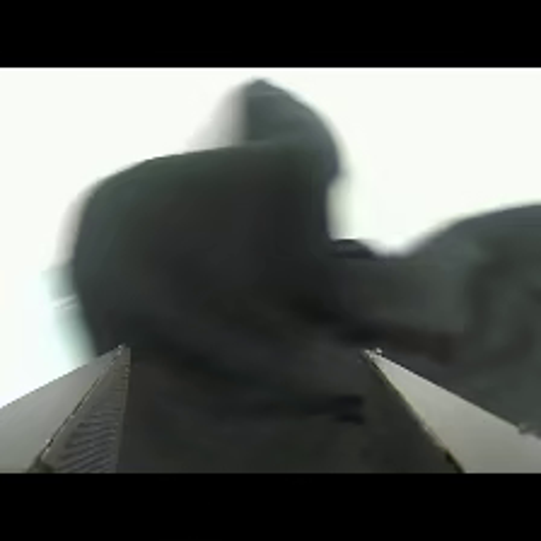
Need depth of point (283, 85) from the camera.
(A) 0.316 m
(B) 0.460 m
(A)
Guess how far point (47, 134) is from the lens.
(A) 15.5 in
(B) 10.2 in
(B)
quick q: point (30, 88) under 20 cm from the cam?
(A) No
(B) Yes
(A)
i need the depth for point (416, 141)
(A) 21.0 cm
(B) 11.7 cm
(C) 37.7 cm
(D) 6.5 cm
(C)
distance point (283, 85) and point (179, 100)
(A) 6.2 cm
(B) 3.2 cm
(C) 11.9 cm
(A)
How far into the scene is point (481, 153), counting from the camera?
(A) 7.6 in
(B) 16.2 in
(B)
